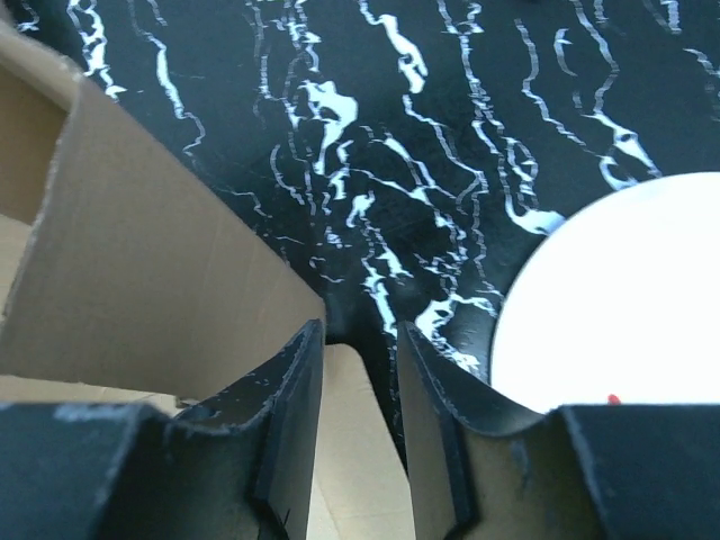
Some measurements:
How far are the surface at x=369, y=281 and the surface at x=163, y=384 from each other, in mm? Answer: 149
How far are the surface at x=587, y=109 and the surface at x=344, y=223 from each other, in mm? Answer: 151
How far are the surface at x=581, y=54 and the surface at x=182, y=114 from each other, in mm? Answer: 241
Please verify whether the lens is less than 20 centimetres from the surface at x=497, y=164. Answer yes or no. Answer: No.
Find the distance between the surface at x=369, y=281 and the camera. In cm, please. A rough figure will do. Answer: 26
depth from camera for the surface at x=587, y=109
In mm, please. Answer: 244
